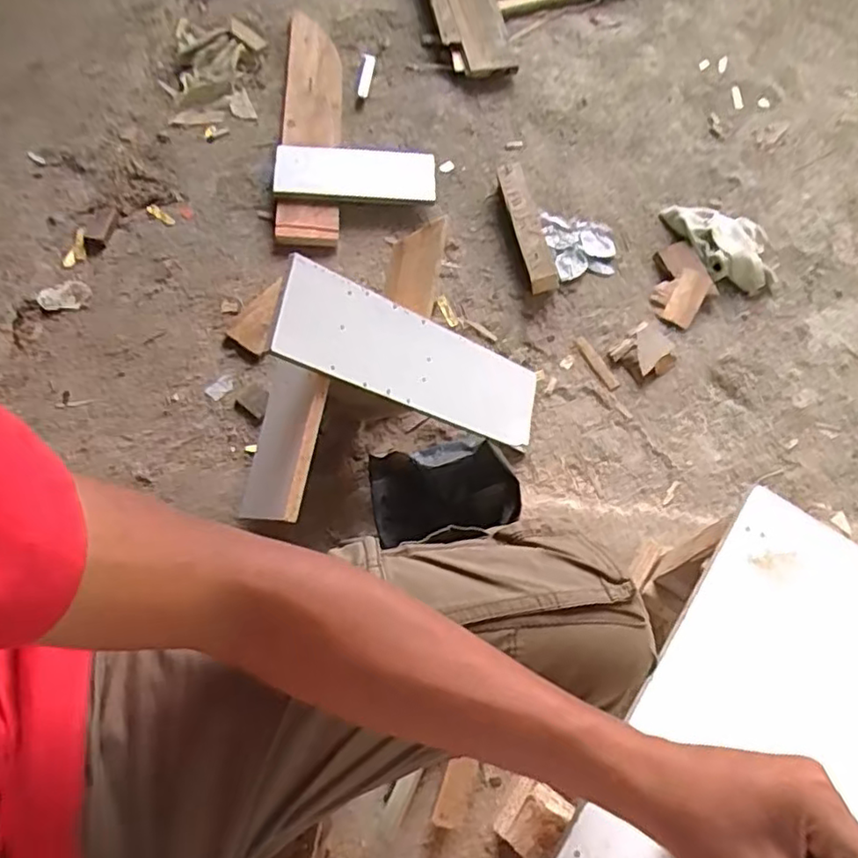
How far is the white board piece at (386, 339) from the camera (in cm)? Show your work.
Edge pixels: (280, 303), (534, 402)
Physical size ≈ 34.8 cm
Size in pixels = √((534 − 280)² + (402 − 303)²) = 273 px
Focal length ≈ 630 px
Depth = focal length × physical size / size in pixels = 630 × 34.8 / 273 = 80.3 cm
